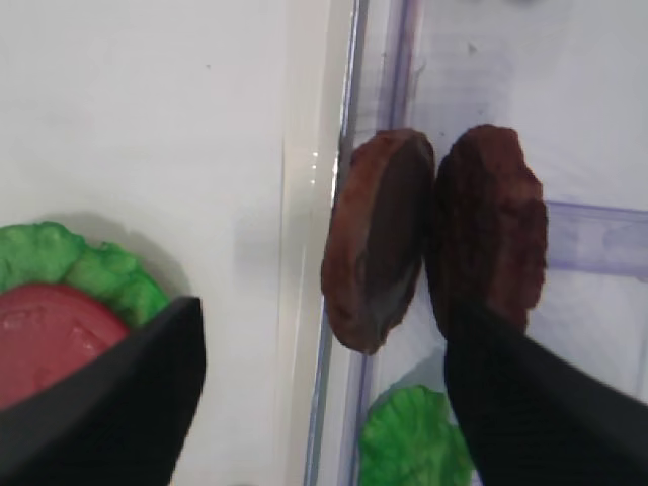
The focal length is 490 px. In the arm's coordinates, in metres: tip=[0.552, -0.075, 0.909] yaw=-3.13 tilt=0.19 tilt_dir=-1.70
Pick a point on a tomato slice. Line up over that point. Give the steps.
Tomato slice: at (55, 328)
Where the gripper would land: (321, 279)
Offset right in the image ≈ -0.112 m
Offset up in the image ≈ -0.036 m
Image right, in the arm's axes = (cos(yaw), sin(yaw)) = (cos(-3.13), sin(-3.13)) = (-1.000, -0.012)
Image up, in the arm's axes = (-sin(yaw), cos(yaw)) = (0.012, -1.000)
Move = offset right × image right + offset up × image up = -0.112 × (-1.000, -0.012) + (-0.036) × (0.012, -1.000) = (0.112, 0.037) m
Target = tip + move = (0.552, -0.075) + (0.112, 0.037) = (0.664, -0.038) m
Length of the move = √(0.112² + 0.037²) = 0.118 m
Lined up already (within 0.02 m)? 0.118 ≥ 0.02, so no
